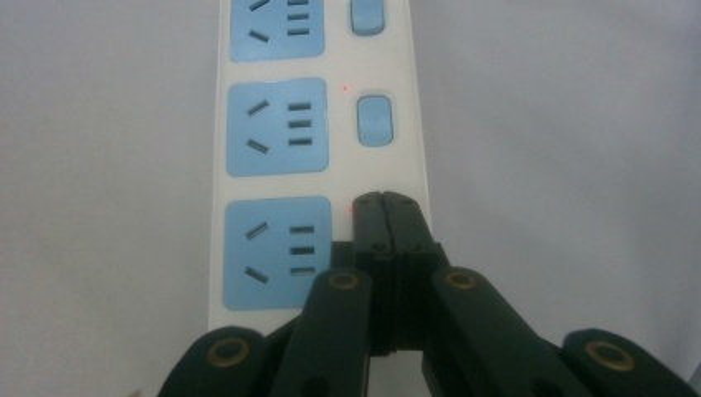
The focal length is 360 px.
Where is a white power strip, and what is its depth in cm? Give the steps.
Position in the image: (318, 68)
Edges: (215, 163), (423, 169)
Apparent span = √((423 − 215)² + (169 − 163)²) = 208 px
Physical span ≈ 6.9 cm
Depth = focal length × physical span / apparent span = 360 × 6.9 / 208 = 11.9 cm
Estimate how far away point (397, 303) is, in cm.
7.9
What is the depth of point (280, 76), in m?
0.125
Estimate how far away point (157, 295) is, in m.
0.141
